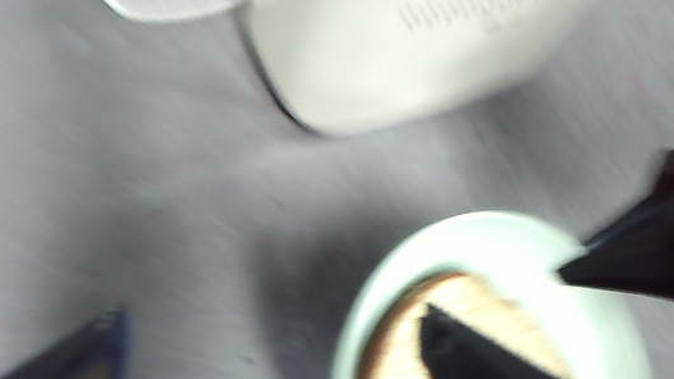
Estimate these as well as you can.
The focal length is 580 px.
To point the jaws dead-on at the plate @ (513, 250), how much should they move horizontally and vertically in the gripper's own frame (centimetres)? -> 12.6 centimetres right, 5.8 centimetres down
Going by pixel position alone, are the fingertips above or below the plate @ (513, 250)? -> below
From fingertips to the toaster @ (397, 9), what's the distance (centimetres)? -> 25.4 centimetres
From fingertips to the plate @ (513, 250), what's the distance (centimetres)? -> 21.5 centimetres
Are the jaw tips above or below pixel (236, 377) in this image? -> above
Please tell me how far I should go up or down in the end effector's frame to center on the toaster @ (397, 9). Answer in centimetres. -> 6.0 centimetres up
